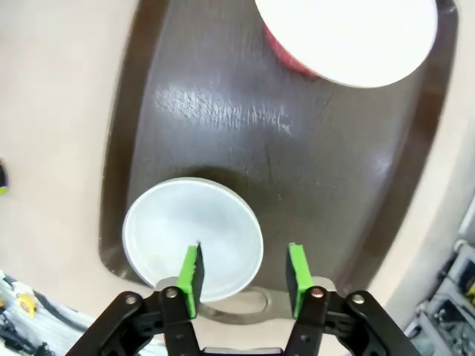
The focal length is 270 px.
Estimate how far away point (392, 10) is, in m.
0.098
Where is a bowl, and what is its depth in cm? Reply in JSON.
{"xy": [178, 231], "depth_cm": 24.7}
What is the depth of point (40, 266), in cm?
28.8
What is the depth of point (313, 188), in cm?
24.8
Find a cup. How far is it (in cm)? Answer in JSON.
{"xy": [348, 36], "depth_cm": 10.5}
